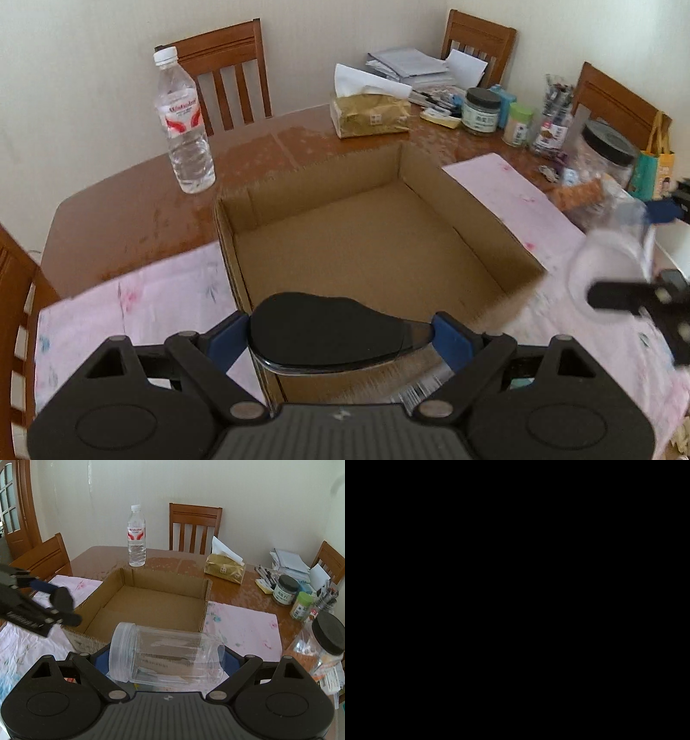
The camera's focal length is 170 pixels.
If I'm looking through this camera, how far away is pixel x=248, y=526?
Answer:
1105 mm
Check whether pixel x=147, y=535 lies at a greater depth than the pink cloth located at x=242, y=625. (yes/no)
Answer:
yes
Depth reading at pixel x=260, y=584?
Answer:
519 mm
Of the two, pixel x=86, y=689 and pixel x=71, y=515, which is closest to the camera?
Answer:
pixel x=86, y=689
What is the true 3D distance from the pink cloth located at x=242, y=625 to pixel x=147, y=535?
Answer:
1188 mm
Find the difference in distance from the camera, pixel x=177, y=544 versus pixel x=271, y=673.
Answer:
1198 mm
